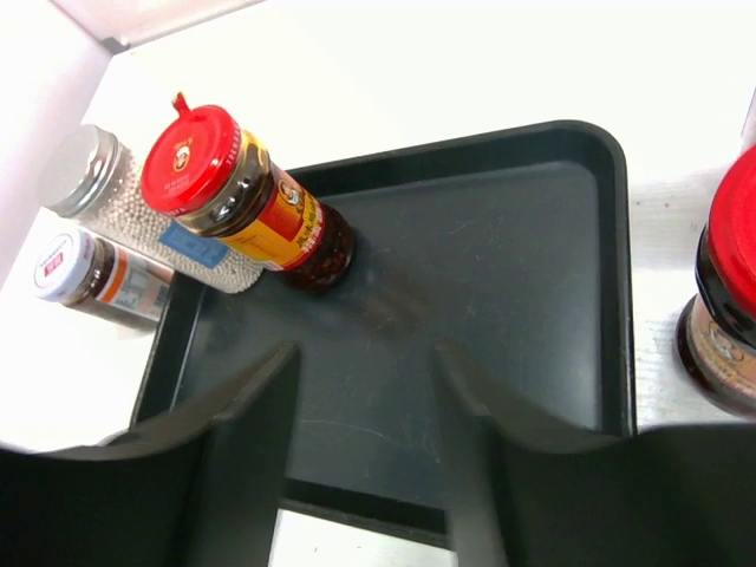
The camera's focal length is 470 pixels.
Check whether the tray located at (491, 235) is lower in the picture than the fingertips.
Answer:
No
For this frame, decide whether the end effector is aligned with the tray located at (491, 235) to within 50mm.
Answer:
No
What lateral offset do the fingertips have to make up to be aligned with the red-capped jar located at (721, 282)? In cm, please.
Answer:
Right by 9.4cm
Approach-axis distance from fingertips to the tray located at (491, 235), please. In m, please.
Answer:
0.134m
